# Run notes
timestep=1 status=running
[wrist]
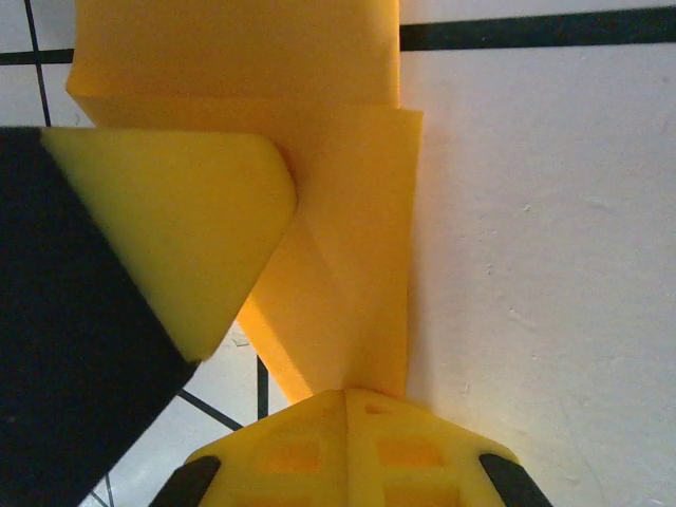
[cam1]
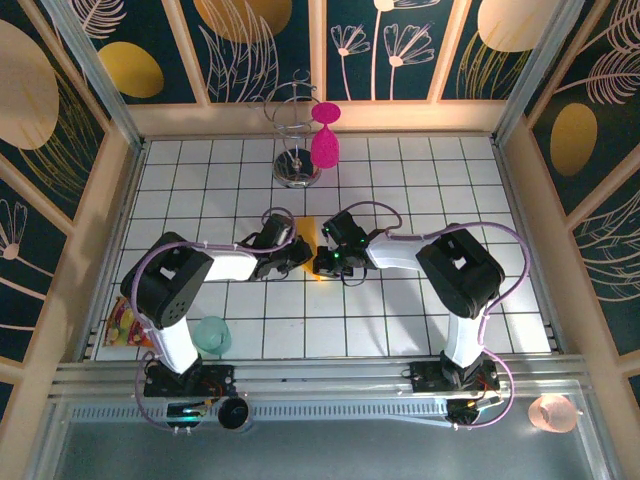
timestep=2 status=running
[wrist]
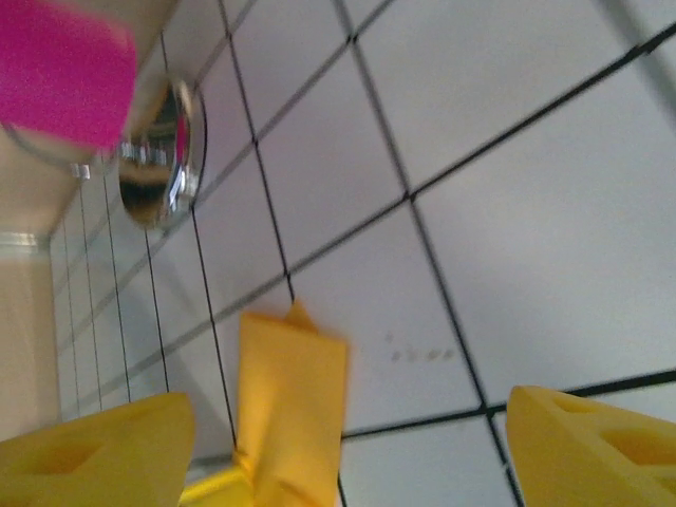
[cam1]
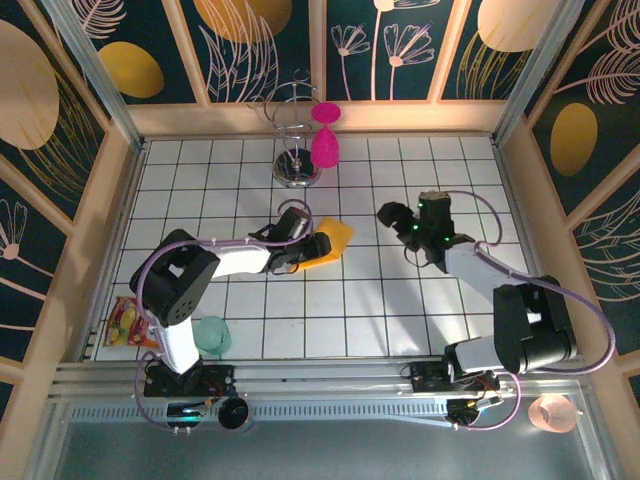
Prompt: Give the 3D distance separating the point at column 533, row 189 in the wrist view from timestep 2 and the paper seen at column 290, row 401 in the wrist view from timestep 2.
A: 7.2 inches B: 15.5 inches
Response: A: 7.2 inches

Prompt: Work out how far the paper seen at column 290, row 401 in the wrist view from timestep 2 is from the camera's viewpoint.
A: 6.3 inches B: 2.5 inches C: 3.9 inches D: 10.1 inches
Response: D: 10.1 inches

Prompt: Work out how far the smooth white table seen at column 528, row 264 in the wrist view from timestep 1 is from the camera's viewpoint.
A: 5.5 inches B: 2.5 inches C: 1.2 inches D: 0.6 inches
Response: B: 2.5 inches

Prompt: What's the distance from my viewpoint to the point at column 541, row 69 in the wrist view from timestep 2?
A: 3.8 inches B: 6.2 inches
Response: B: 6.2 inches

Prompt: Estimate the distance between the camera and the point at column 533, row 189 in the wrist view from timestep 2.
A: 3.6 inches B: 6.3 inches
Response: B: 6.3 inches

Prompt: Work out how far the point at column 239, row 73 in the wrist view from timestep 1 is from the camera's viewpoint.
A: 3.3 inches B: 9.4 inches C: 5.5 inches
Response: A: 3.3 inches

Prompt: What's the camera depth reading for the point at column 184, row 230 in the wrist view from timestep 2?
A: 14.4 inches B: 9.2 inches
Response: A: 14.4 inches

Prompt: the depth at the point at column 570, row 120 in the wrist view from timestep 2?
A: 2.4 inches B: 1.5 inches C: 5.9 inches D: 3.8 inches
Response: C: 5.9 inches

